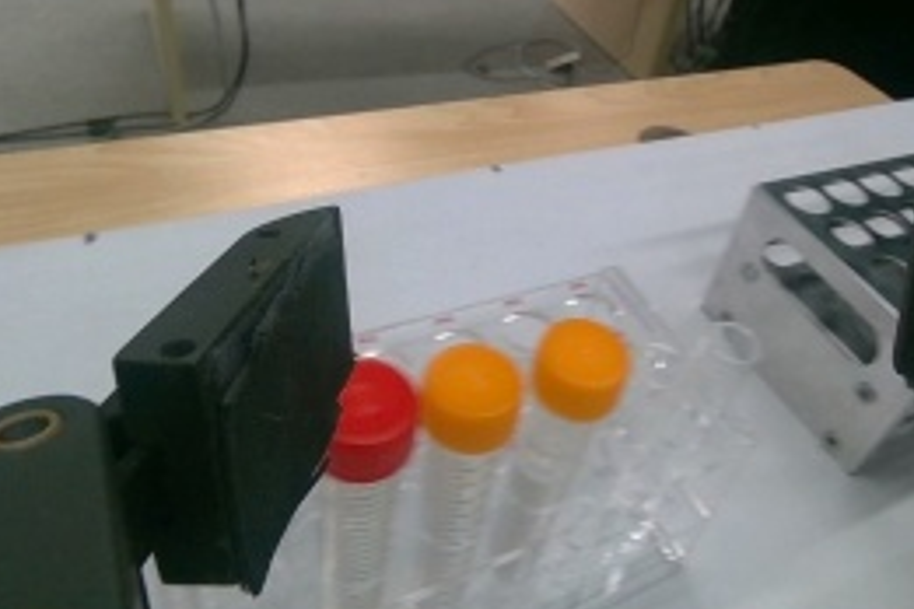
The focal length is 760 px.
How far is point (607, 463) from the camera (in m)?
0.206
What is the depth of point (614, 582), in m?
0.248
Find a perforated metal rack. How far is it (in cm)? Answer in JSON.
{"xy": [810, 271], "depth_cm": 32.3}
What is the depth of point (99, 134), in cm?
150.4
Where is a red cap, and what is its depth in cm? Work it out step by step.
Position in the image: (369, 442)
Endpoints: (363, 481), (388, 365)
Size in the image = √((388 − 363)² + (481 − 365)²) = 119 px
Physical size ≈ 2.1 cm
Distance from the camera = focal length × physical size ÷ size in the image = 760 × 2.1 ÷ 119 = 13.4 cm
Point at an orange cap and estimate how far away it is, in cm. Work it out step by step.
Position in the image: (586, 365)
Endpoints: (583, 320), (583, 421)
Size in the image = 421 − 320 = 101 px
Physical size ≈ 2.2 cm
Distance from the camera = focal length × physical size ÷ size in the image = 760 × 2.2 ÷ 101 = 16.6 cm
